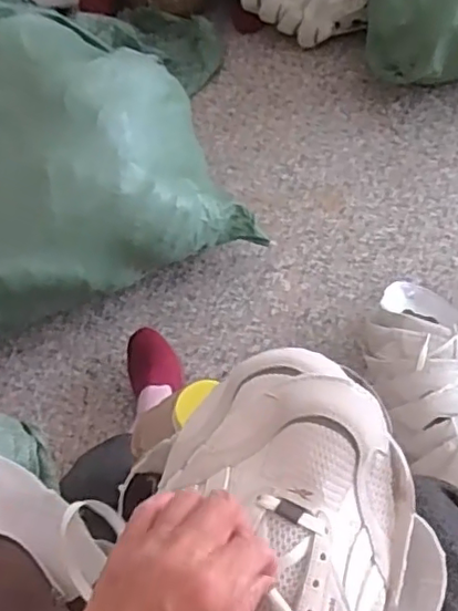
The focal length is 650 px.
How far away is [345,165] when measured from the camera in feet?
4.057

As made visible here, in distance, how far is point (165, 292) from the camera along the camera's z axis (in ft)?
3.719

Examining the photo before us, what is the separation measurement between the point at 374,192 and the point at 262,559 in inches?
38.57

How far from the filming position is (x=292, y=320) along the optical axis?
1.080 meters

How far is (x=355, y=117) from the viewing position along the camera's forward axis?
129.2cm

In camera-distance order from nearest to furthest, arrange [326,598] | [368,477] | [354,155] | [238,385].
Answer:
[326,598], [368,477], [238,385], [354,155]

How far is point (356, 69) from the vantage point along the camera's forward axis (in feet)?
4.453

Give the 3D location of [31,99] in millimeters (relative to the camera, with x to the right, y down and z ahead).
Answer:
(-267, -277, 930)

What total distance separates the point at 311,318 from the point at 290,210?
0.228 meters

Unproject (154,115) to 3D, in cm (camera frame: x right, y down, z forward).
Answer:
(-10.8, -27.6, 99.4)

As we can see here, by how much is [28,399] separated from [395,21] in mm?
881

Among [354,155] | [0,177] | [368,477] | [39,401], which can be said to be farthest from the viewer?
[354,155]

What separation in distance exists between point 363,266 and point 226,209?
0.852ft

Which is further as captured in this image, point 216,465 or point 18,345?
point 18,345

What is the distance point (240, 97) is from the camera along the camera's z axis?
1.352 metres

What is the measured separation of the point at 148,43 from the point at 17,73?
0.512 metres

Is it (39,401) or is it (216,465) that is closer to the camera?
(216,465)

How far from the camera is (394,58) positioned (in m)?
1.167

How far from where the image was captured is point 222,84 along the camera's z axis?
1.370 m

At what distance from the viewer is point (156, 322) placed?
1.106 metres

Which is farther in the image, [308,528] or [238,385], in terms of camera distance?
[238,385]

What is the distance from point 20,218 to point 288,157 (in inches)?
21.71

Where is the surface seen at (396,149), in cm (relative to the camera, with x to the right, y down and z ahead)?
(31.8, -29.2, 124.3)
